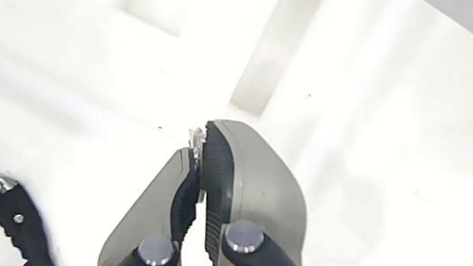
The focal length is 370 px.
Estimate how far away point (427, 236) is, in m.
0.281
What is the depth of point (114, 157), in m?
0.300
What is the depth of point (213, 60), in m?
0.238
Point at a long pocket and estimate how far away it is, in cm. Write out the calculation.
Location: (283, 41)
Edge pixels: (263, 31), (297, 48)
Span in pixels = sqrt((297 - 263)^2 + (48 - 31)^2) = 38 px
Actual span ≈ 2.4 cm
Depth = focal length * actual span / span in pixels = 370 * 2.4 / 38 = 23.4 cm
